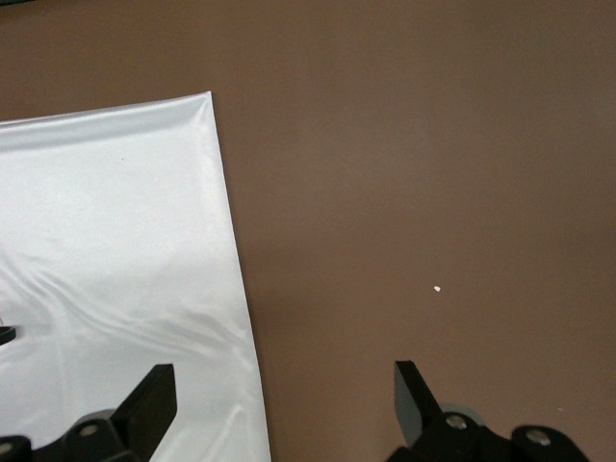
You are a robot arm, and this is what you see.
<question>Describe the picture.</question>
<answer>Two black gripper jaws reach in from the bottom over a brown surface, with a shiny white cloth on the left and a tiny pale speck on the right.</answer>
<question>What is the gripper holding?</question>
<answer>The gripper isn't holding anything; its black jaws are open.</answer>
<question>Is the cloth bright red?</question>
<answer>No, it's white.</answer>
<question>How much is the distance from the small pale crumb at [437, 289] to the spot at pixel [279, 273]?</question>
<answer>25.2 centimeters</answer>
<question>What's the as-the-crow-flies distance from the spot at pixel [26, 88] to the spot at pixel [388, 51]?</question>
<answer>54.6 centimeters</answer>
